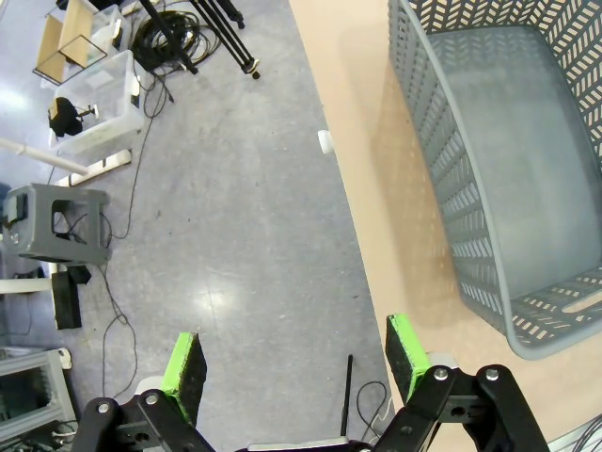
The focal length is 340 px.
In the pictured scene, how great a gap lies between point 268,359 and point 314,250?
1.443 feet

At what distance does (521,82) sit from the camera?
28.3cm

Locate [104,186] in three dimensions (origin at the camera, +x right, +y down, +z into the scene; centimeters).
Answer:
(-90.7, -19.2, 139.5)

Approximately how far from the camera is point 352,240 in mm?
1173

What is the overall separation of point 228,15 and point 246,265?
1.05 meters

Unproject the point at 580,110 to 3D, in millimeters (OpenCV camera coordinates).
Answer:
(307, -128, 262)

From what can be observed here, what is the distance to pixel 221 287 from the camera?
48.92 inches

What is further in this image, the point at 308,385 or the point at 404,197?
the point at 308,385

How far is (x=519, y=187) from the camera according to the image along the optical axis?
278 mm

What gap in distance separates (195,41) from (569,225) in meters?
1.60

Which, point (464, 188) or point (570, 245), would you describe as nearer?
point (464, 188)

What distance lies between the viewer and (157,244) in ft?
4.30

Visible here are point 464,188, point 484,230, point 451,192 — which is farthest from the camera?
point 451,192

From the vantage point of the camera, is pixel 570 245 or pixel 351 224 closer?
pixel 570 245

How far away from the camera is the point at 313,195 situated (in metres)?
1.21

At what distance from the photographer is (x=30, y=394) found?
1.12 metres

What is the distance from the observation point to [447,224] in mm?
273

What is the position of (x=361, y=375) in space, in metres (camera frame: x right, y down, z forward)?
(0.221, 0.527, 1.129)

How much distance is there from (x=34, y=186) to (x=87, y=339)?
0.79m

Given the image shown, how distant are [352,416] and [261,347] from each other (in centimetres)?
43.2

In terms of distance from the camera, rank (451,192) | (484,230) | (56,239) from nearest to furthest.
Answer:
(484,230) < (451,192) < (56,239)

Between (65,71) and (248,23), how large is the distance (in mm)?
968

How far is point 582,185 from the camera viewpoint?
265 mm
